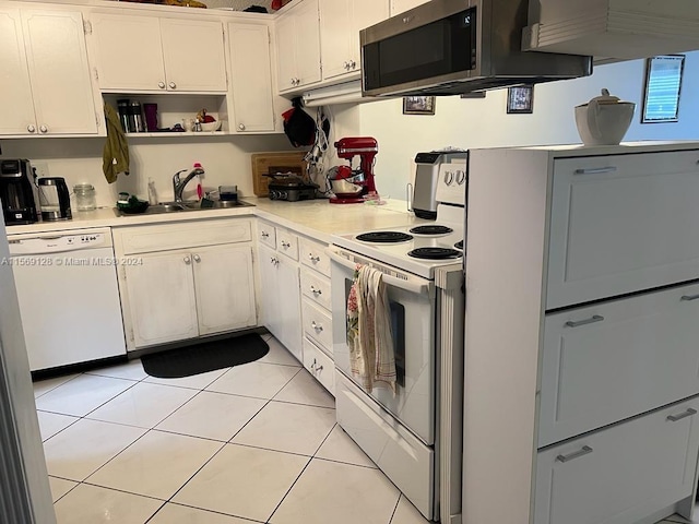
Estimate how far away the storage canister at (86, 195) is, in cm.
347.0
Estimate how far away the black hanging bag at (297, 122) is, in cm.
375.6
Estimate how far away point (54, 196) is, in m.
3.139
